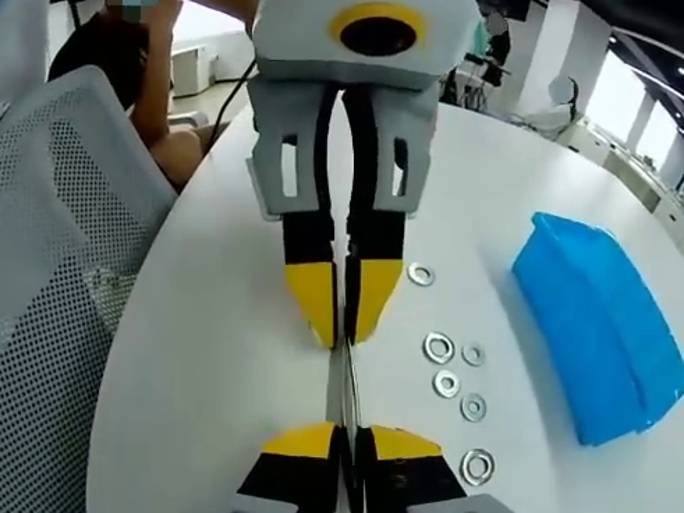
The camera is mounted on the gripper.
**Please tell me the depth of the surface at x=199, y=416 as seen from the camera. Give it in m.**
0.112

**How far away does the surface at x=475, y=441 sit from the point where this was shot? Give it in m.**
0.116

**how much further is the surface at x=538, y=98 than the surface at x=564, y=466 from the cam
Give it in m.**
2.850

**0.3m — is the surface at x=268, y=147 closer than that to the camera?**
yep

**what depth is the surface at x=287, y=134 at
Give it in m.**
0.114

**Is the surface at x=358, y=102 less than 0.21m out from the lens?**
yep

